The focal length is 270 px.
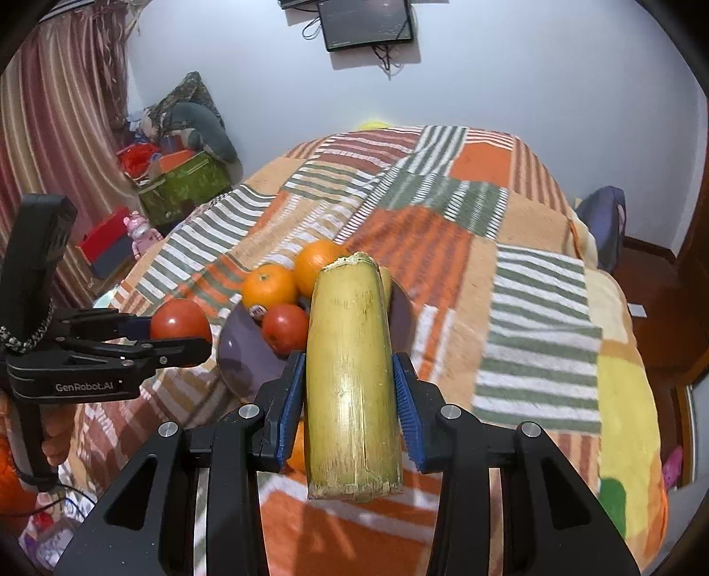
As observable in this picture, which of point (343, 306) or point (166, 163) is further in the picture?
point (166, 163)

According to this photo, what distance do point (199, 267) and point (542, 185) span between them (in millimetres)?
627

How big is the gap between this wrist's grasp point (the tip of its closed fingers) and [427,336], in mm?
120

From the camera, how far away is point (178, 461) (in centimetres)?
5.3

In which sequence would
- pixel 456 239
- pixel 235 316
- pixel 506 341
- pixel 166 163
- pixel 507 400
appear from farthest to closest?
pixel 166 163
pixel 456 239
pixel 235 316
pixel 506 341
pixel 507 400

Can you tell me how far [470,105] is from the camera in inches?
36.08

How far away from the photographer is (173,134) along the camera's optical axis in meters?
1.165

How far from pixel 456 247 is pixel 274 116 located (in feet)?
4.507

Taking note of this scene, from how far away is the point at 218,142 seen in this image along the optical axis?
1.282 m

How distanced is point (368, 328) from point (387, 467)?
0.190 ft

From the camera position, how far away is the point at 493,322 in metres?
0.222

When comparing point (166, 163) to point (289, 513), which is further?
point (166, 163)

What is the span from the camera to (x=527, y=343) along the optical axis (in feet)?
0.646

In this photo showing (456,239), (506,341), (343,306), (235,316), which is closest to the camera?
(343,306)

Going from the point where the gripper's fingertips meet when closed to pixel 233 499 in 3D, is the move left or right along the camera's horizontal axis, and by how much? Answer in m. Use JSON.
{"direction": "left", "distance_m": 0.026}

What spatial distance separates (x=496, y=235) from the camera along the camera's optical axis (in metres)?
0.358

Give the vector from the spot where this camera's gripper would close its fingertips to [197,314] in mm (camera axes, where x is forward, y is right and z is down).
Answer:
(40, -104, -22)

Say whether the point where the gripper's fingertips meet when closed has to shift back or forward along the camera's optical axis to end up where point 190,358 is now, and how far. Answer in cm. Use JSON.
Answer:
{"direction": "forward", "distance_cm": 2.1}

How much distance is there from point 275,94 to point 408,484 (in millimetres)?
1567

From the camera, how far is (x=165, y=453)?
0.171ft

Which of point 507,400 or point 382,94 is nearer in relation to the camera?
point 507,400

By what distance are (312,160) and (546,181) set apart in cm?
48.7

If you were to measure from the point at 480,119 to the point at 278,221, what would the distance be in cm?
111.3

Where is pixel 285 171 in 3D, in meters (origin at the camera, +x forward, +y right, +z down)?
(0.518, -0.127, -0.253)

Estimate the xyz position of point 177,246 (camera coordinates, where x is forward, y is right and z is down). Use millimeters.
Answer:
(398, -288, -81)

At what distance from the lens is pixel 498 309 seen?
0.237 metres

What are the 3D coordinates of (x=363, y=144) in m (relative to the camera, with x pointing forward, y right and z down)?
(0.531, 0.036, -0.324)
